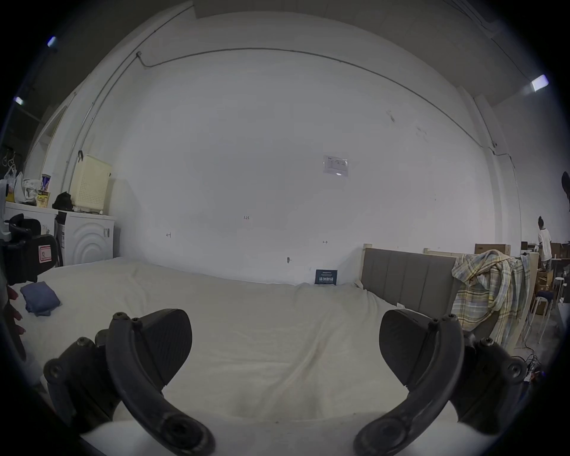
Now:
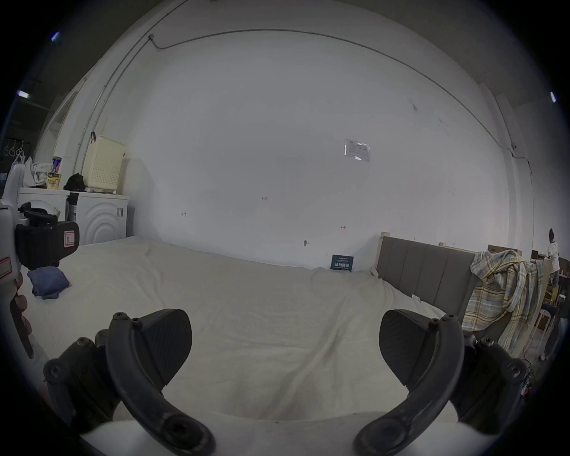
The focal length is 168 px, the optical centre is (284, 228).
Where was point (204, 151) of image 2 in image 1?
[187, 172]
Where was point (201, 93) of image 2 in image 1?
[184, 113]
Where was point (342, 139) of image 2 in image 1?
[321, 156]
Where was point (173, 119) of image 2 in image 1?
[157, 140]
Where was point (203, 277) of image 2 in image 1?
[187, 297]
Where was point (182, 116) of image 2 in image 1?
[166, 136]
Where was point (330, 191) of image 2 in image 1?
[310, 207]
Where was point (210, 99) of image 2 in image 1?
[192, 119]
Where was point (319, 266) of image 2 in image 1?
[303, 282]
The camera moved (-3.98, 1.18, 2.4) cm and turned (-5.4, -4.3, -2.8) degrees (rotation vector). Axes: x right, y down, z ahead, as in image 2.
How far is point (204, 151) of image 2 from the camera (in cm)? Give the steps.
In image 1: (187, 172)
Lens distortion: too large to triangulate
Depth by eye ≈ 117.9 cm
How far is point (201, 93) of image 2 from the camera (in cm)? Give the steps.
In image 1: (184, 113)
Lens distortion: too large to triangulate
Depth by eye ≈ 114.1 cm
